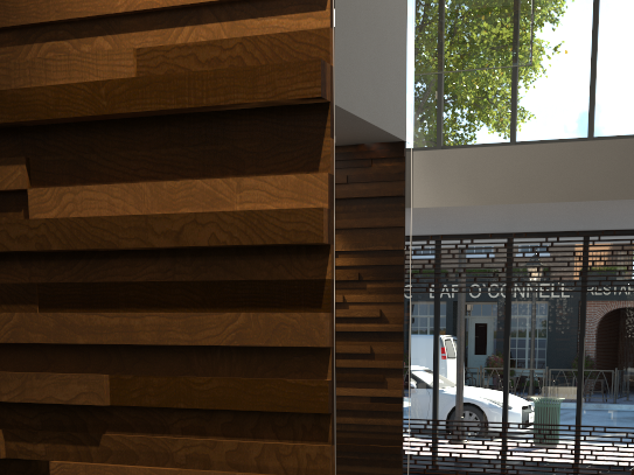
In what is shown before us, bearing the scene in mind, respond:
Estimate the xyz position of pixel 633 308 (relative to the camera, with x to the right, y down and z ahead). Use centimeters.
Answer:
(346, 71, 1106)

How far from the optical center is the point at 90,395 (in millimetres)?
1605

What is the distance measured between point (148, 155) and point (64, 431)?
0.45 m

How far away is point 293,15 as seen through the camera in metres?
1.52

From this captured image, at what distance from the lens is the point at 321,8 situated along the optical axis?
1.50m

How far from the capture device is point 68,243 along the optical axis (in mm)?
1638

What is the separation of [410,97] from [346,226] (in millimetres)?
338

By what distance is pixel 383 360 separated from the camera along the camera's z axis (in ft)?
5.33

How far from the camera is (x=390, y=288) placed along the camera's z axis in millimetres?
1662

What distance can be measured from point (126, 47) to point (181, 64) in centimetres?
10

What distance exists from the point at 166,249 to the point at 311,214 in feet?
0.84

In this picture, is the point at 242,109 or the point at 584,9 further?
the point at 584,9

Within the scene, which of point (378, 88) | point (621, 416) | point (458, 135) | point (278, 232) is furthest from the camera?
point (458, 135)

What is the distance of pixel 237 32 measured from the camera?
156 cm

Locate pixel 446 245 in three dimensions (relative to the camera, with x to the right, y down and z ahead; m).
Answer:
(1.50, 0.08, 12.10)

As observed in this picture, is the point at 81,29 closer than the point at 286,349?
No

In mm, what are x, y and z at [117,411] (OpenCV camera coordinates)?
(-315, 267, 1608)

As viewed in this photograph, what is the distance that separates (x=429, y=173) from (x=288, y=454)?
8440 millimetres

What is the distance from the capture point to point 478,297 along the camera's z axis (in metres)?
11.9

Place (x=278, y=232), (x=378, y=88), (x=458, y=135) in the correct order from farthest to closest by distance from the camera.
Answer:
(x=458, y=135) > (x=378, y=88) > (x=278, y=232)

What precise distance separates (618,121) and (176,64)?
34.1 ft

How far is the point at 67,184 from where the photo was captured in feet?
5.50
